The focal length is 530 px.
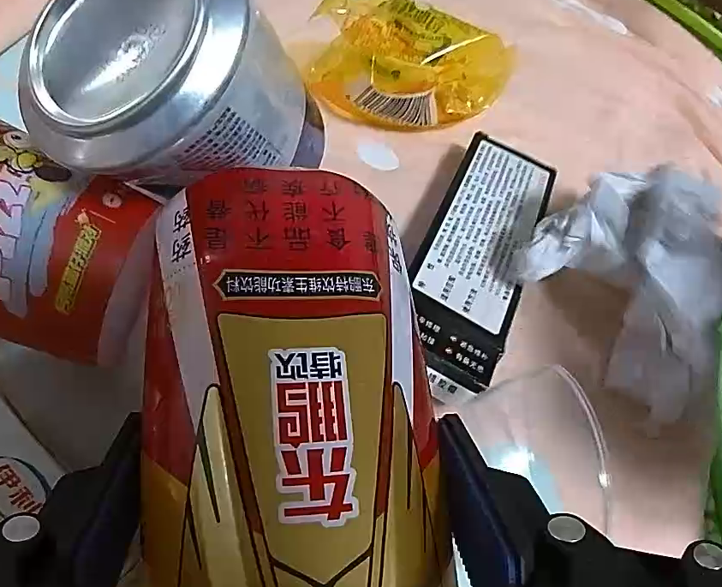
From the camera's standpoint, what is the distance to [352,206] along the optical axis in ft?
0.372

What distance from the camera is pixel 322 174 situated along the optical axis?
117mm

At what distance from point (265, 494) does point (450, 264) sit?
13.1 cm

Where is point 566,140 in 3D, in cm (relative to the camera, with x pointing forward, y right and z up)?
(28.9, 12.4, 8.9)

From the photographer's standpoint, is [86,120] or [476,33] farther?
[476,33]

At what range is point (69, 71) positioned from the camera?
0.100 m

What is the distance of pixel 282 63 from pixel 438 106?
5.54 inches

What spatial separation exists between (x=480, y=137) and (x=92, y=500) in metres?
0.222

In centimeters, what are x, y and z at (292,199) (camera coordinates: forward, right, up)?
(11.0, -1.4, 2.0)

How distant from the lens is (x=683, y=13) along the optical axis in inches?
15.67

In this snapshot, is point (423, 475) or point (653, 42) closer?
point (423, 475)

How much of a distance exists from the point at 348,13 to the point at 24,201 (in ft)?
0.536

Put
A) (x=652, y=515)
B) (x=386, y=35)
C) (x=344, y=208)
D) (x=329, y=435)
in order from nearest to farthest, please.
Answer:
(x=329, y=435) < (x=344, y=208) < (x=652, y=515) < (x=386, y=35)

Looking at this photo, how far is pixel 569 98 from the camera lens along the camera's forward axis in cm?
31.6

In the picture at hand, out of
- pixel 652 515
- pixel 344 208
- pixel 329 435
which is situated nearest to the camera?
pixel 329 435

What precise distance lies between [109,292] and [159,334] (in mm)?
38

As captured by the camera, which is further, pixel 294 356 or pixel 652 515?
pixel 652 515

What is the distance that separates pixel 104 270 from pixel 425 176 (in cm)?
16.1

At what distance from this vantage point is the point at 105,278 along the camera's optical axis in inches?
4.95

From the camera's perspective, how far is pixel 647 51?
0.392m

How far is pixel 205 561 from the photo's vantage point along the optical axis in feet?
0.263

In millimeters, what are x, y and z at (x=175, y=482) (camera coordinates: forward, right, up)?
(87, -33, -35)

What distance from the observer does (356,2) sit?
0.217 metres
